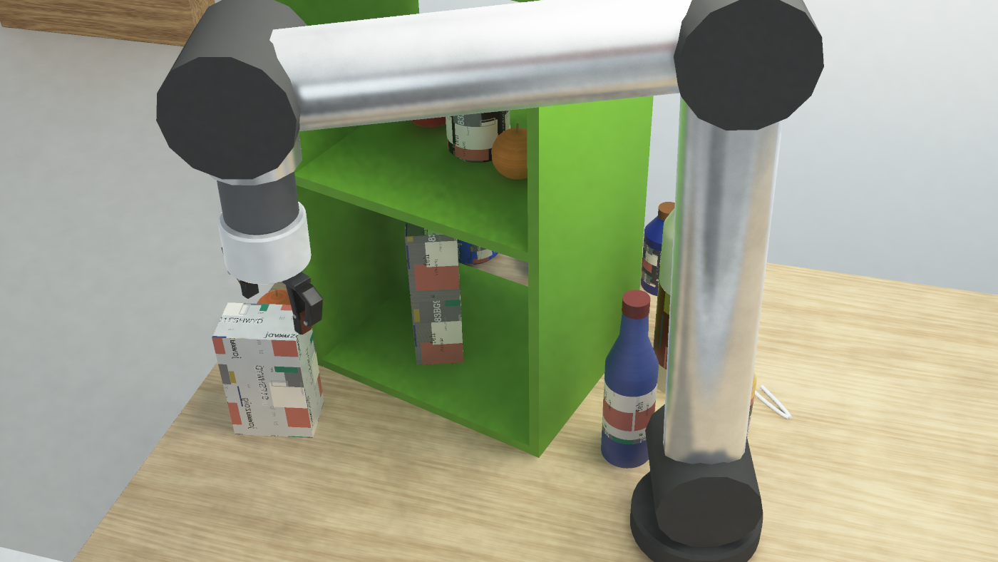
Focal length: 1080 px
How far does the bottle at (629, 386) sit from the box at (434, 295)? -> 0.9 ft.
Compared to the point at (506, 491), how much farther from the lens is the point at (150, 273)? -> 5.6 ft.
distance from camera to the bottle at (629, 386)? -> 3.9 ft.
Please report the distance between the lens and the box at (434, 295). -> 4.4 ft.
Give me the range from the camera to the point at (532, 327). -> 3.8 ft.
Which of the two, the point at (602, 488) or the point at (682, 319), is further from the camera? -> The point at (602, 488).
